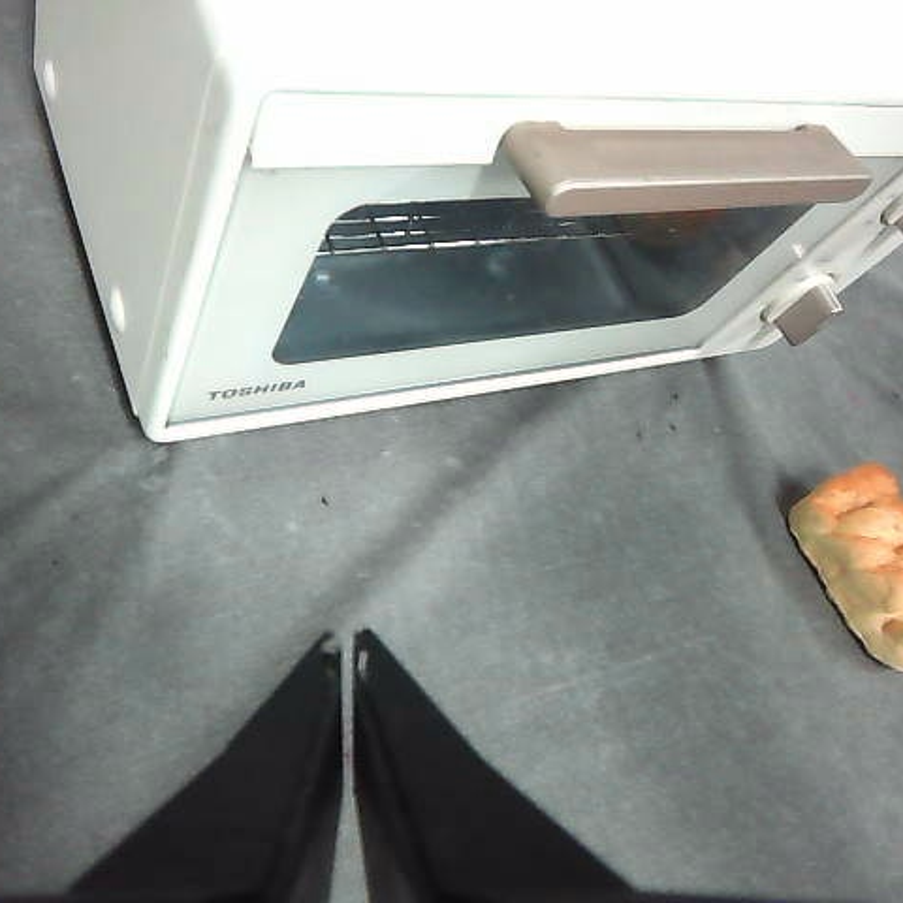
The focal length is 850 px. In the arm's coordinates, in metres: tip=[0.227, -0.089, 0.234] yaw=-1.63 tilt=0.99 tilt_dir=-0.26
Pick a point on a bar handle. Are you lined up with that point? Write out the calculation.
Bar handle: pixel (683, 170)
Where the gripper would land if lowered straight down: (176, 881)
Error right in the picture ≈ 0.104 m
Error up in the picture ≈ 0.160 m
Picture right, in the arm's axes = (cos(yaw), sin(yaw)) = (cos(-1.63), sin(-1.63)) = (-0.059, -0.998)
Picture up, in the arm's axes = (-sin(yaw), cos(yaw)) = (0.998, -0.059)
Move = error right × picture right + error up × picture up = 0.104 × (-0.059, -0.998) + 0.160 × (0.998, -0.059) = (0.154, -0.113) m
Goal = tip + move = (0.227, -0.089) + (0.154, -0.113) = (0.381, -0.202) m
Length of the move = √(0.154² + (-0.113)²) = 0.191 m
Lined up (within 0.02 m)? 0.191 ≥ 0.02, so no
